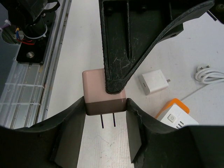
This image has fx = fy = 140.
<question>how far left-right is the white charger at (153, 81) relative to the hand
(Unit: metres) Leave out the unit. Use signs: + is right.</question>
<answer>0.109</answer>
<question>What's the along-axis gap between the gripper tips and the white charger at (153, 81)? (Unit: metres) Leave out the unit.</question>
<answer>0.147</answer>
